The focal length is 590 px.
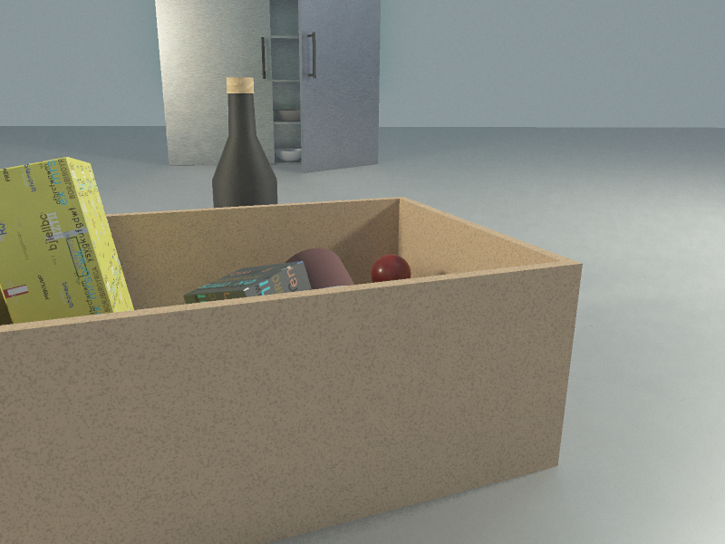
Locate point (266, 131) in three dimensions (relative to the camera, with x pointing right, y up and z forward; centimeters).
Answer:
(-37.8, 55.4, 234.9)

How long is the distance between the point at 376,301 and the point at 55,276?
0.200m

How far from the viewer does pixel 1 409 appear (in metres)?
0.309

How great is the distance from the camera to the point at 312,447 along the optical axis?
0.386 meters

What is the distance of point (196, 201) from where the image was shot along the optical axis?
5.229 ft

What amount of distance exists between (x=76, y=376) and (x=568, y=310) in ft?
1.078

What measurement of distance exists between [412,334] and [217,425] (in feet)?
0.445

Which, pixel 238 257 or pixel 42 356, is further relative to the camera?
pixel 238 257

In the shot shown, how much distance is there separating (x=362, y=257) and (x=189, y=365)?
0.366 meters

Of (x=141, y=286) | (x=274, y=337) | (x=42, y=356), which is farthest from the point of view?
(x=141, y=286)

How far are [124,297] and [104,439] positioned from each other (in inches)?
7.38

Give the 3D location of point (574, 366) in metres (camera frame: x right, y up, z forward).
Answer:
(0.233, -0.104, 0.653)

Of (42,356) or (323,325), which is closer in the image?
(42,356)

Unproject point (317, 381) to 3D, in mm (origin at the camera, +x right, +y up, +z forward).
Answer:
(-28, -69, 374)

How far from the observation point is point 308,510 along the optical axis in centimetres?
39.9

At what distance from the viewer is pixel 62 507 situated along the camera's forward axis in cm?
33.5

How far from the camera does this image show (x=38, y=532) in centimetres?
33.4

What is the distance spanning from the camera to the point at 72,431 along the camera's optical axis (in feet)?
1.067

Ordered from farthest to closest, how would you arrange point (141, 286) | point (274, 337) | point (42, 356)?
point (141, 286) > point (274, 337) > point (42, 356)

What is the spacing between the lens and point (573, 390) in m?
0.601

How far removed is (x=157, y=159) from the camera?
256.0 cm

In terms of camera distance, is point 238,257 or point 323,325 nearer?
point 323,325

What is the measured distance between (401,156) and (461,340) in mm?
2431
